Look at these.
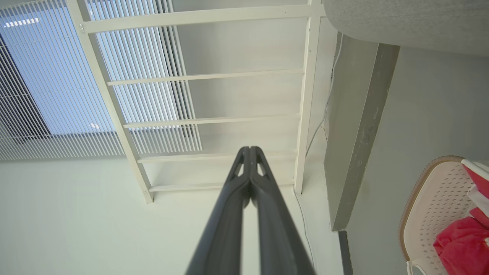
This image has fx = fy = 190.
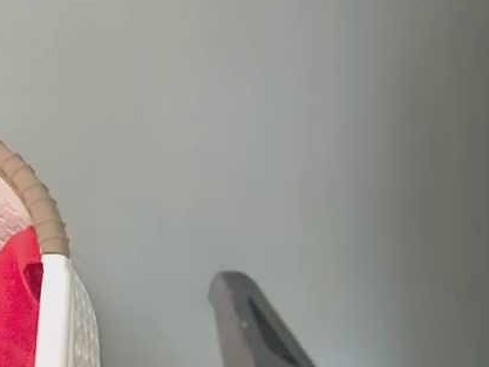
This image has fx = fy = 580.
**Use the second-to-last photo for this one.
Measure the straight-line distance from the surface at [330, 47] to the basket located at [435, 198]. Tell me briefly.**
765 millimetres

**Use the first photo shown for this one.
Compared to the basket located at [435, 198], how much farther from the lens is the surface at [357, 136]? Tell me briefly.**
Approximately 342 millimetres.

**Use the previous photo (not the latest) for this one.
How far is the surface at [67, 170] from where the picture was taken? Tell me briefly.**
1202 millimetres.

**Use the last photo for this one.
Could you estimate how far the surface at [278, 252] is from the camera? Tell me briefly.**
About 332 millimetres.

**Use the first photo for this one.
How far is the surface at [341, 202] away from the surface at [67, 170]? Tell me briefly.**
Somewhere around 1684 millimetres.

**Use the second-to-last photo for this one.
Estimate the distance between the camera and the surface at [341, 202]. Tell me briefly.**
Depth: 895 millimetres.

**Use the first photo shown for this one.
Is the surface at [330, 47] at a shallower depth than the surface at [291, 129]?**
Yes.

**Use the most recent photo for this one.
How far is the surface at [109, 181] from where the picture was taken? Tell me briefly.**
Depth: 348 millimetres.

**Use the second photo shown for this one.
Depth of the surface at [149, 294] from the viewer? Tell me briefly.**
Roughly 320 millimetres from the viewpoint.

